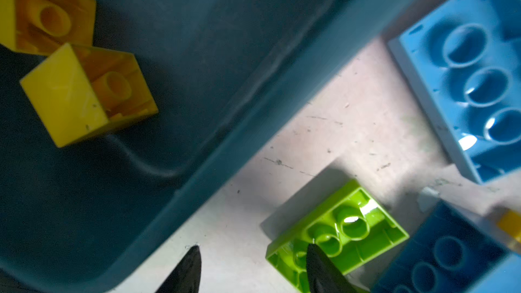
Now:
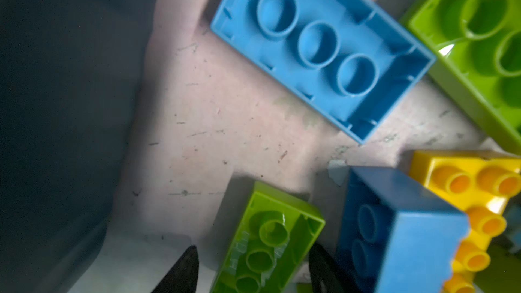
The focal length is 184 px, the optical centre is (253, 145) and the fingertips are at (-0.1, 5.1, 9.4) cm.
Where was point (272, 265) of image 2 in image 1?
[336, 253]
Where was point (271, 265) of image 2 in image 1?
[335, 253]
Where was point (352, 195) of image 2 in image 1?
[432, 224]
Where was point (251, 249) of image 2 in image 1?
[324, 233]
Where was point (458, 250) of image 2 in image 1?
out of view
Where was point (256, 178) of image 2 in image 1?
[350, 176]
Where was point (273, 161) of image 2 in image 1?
[373, 167]
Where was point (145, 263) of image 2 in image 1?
[212, 206]
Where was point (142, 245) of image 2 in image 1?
[218, 190]
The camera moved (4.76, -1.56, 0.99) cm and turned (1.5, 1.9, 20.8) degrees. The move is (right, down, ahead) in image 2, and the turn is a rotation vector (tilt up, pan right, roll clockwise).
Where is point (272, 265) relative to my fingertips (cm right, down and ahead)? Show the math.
Same point in image 1: (336, 253)
Lens distortion: small
Without the rotation = (336, 253) rotated by (-1.5, -1.9, -20.8) degrees = (363, 222)
Shift in x = 363 - 272 = 91 px
Pixels from centre = 363 - 253 = 110 px
Depth = (focal length * move right - pixels from centre * move ahead) / shift = (184 * 4.76 - 110 * 0.99) / 91 = (875.84 - 108.9) / 91 = 766.94 / 91 = 8.4 cm
Right of the camera: about 0.9 cm
Down from the camera: about 5.1 cm
From the fingertips = (right, down, depth) - fingertips = (0.9, 5.1, 8.4) - (-0.1, 5.1, 9.4) = (1.0, 0.0, -1.0) cm
If I closed now, would that point be between the fingertips? yes
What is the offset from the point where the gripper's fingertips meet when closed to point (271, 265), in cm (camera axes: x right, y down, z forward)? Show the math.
Same point in image 1: (335, 253)
Lens distortion: small
Without the rotation = (335, 253) rotated by (-1.5, -1.9, -20.8) degrees = (362, 222)
Shift in x = 362 - 271 = 91 px
Pixels from centre = 362 - 253 = 109 px
Depth = (focal length * move right - pixels from centre * move ahead) / shift = (184 * 4.76 - 109 * 0.99) / 91 = (875.84 - 107.91) / 91 = 767.93 / 91 = 8.4 cm
Right of the camera: about 0.8 cm
Down from the camera: about 5.1 cm
From the fingertips = (right, down, depth) - fingertips = (0.8, 5.1, 8.4) - (-0.1, 5.1, 9.4) = (0.9, 0.0, -1.0) cm
If I closed now, would that point be between the fingertips? yes
